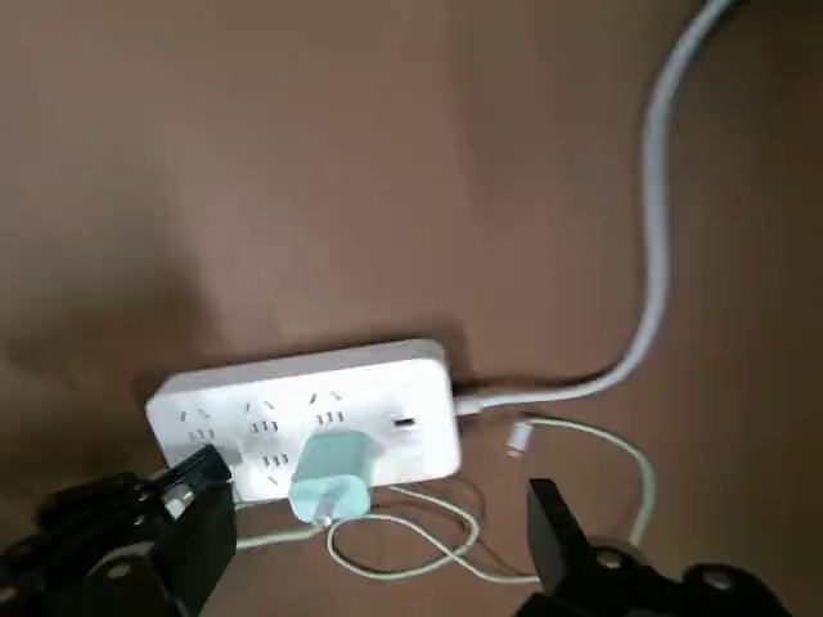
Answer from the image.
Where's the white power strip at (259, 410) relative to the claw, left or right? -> left
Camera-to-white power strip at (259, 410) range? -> 29.8 cm
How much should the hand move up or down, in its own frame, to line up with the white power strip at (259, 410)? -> 2.2 cm down
